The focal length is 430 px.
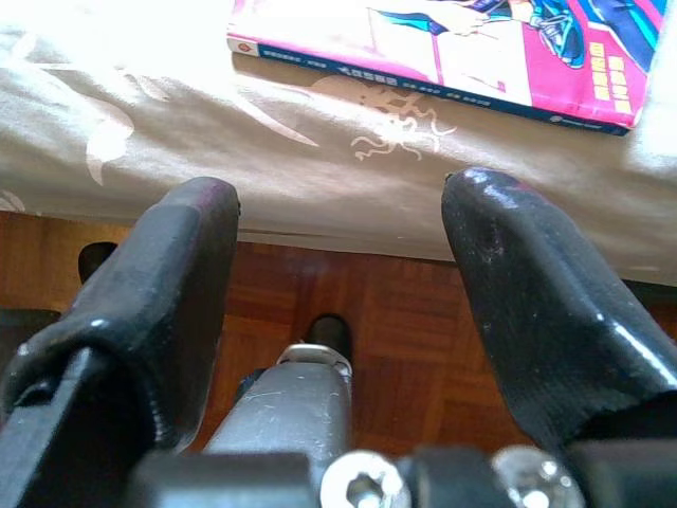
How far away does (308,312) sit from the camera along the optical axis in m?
0.703

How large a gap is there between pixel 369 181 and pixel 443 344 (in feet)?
1.741

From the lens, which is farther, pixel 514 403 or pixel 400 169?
pixel 400 169

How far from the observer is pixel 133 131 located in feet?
0.809

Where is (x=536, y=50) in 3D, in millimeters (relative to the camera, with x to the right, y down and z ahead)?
(104, -102, 212)

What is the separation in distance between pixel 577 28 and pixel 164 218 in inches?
9.31

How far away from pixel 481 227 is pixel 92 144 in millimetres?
255

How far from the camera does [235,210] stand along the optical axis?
9.4cm

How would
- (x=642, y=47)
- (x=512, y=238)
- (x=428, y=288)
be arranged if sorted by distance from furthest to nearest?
1. (x=428, y=288)
2. (x=642, y=47)
3. (x=512, y=238)

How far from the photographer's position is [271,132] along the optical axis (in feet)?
0.784

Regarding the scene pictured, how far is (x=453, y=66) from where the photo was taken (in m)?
0.215

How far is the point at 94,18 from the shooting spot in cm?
22.8

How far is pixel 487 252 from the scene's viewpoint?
0.076 metres

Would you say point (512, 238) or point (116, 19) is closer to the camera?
point (512, 238)

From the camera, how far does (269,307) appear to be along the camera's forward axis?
27.51 inches

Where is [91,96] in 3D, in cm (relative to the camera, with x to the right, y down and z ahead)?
(-13.8, -8.8, 24.0)

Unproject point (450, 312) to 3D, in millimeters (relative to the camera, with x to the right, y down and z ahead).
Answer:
(196, 105, 711)

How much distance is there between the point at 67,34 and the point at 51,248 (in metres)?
0.579

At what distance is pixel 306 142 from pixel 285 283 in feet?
1.571

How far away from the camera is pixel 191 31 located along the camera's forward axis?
0.738 ft

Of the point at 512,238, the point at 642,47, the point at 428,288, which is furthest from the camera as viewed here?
the point at 428,288

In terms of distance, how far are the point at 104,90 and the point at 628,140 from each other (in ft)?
0.947

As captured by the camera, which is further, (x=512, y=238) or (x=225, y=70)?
(x=225, y=70)
